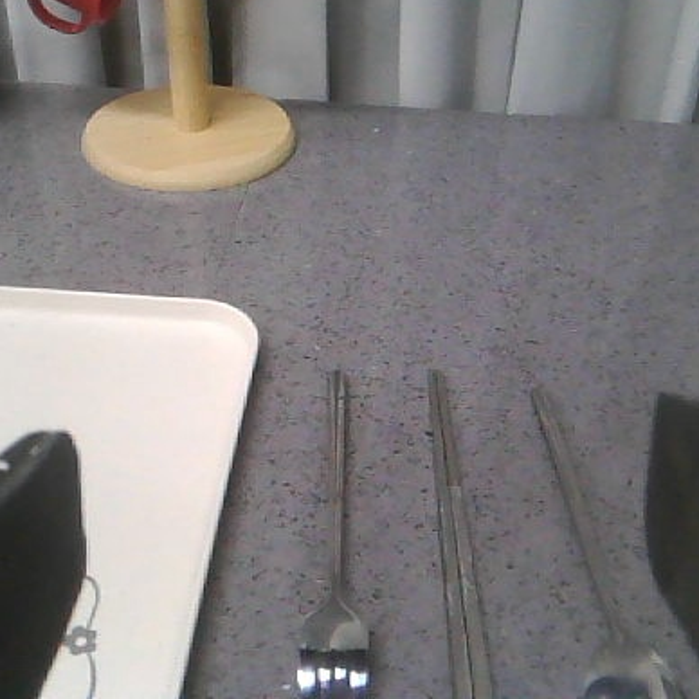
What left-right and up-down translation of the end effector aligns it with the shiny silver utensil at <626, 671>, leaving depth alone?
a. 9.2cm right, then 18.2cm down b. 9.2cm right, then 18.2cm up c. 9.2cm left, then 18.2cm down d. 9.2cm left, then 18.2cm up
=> a. 9.2cm right, then 18.2cm down
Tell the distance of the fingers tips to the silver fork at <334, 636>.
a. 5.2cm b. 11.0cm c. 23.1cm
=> c. 23.1cm
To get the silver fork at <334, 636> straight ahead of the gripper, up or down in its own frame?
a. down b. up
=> a. down
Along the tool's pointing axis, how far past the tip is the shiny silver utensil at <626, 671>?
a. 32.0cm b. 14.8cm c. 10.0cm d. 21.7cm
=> b. 14.8cm
